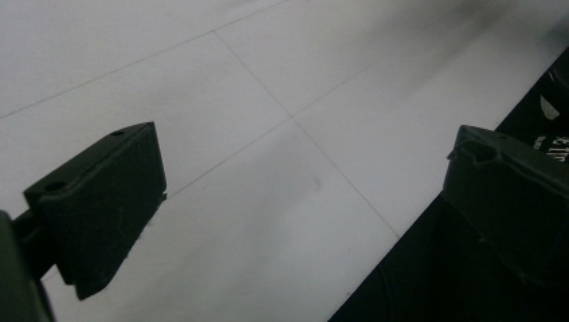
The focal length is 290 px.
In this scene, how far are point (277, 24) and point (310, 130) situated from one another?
0.330 ft

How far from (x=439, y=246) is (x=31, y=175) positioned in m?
0.25

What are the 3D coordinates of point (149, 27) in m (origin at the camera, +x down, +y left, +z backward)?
(-0.097, 0.098, -0.210)

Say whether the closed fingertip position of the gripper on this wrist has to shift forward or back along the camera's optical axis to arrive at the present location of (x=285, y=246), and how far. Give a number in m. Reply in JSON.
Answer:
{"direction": "forward", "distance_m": 0.061}

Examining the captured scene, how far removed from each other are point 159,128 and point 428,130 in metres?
0.20

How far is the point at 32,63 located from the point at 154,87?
7.3 cm

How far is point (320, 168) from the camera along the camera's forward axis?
0.19 m

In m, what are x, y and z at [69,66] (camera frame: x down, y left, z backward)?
(-0.061, 0.138, -0.184)

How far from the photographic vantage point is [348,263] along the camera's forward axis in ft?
0.57

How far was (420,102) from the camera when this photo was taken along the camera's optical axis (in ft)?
0.79

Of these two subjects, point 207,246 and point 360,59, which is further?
point 360,59

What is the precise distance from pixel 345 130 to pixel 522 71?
22.1cm

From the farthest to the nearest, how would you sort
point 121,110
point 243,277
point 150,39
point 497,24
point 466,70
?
point 497,24, point 466,70, point 150,39, point 121,110, point 243,277

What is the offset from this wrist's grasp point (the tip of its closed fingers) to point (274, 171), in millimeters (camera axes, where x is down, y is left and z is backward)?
(11, 11, -79)

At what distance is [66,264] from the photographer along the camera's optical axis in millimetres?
58

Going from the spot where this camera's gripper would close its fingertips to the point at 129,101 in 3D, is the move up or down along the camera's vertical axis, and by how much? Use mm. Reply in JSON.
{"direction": "up", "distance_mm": 33}

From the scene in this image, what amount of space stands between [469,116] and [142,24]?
0.27 metres

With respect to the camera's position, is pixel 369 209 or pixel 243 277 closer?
pixel 243 277

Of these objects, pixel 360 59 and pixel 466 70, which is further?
pixel 466 70

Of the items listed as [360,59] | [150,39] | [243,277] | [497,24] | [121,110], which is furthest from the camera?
[497,24]

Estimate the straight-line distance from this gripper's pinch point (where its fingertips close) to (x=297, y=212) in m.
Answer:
0.08

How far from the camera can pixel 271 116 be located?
203mm

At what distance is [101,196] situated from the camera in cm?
6.3

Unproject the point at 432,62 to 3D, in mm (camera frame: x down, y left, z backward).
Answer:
(-90, -135, -264)

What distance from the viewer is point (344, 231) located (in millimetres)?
181

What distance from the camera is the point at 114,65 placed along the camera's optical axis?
19.2 centimetres

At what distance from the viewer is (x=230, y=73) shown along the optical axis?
21.0 cm
